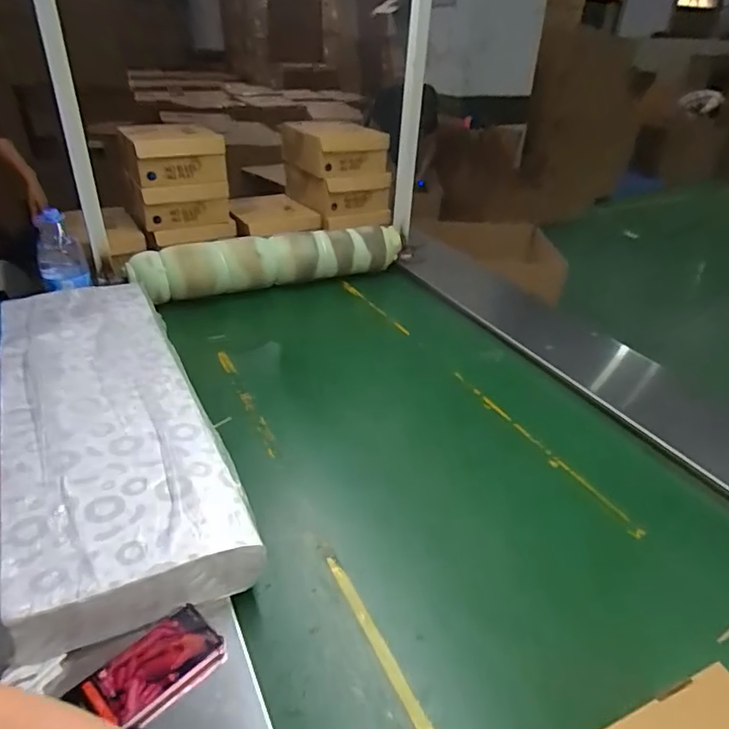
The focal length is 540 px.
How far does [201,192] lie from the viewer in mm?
1432

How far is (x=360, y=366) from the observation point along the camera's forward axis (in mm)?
1242

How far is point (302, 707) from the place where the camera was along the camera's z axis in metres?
0.610

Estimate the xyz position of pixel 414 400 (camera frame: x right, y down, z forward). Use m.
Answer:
(0.107, 0.077, 1.154)

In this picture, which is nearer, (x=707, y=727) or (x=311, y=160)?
(x=707, y=727)

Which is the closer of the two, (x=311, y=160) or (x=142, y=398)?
(x=142, y=398)

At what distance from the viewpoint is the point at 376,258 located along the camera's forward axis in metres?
1.636

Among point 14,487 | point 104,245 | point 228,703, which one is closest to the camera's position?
point 228,703

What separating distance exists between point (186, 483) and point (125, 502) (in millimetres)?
80

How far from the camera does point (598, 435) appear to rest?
1.094 metres

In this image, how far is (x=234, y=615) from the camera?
0.683m

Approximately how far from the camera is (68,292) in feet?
3.909

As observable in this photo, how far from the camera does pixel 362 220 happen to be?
173.3 cm

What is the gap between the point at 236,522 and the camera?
27.70 inches

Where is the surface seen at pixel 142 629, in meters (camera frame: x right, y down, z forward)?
(-0.264, 0.316, 0.641)

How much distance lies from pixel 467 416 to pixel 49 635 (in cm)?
79.0

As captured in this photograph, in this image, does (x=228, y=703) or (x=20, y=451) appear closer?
(x=228, y=703)

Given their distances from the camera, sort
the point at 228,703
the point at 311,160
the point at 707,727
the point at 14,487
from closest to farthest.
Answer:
the point at 707,727
the point at 228,703
the point at 14,487
the point at 311,160

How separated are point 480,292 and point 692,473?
90.5 centimetres

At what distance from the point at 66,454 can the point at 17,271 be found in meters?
1.099

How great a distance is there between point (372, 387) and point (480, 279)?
0.747 meters

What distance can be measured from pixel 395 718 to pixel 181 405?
0.550 meters

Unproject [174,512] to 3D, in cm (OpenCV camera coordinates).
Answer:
(-24.4, 19.0, 69.3)
